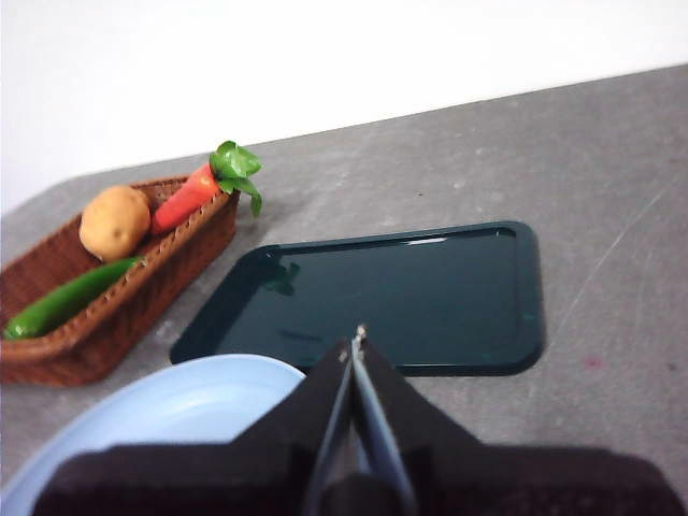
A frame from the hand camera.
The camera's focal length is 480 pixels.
how much farther the point at <96, 32> is than the point at <575, 367> = 0.510 metres
nearer the camera, the point at <486, 328> or the point at <572, 430> = the point at <572, 430>
depth at the point at <398, 69> = 0.696 metres
the point at <470, 178> depth (from camera) = 0.495 metres
sensor-to-point at <461, 148> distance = 0.568 metres
